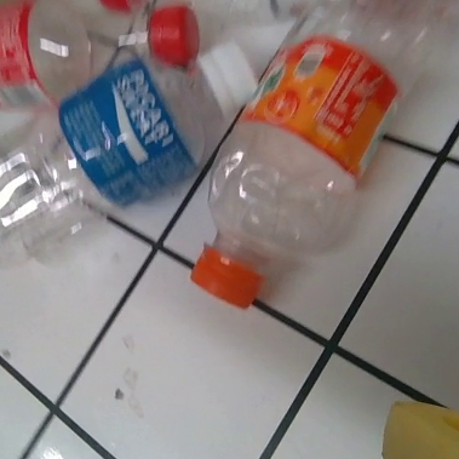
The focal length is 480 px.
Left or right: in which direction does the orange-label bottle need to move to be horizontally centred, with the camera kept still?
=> left
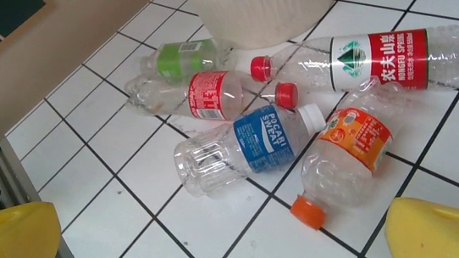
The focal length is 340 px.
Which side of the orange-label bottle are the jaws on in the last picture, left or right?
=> left
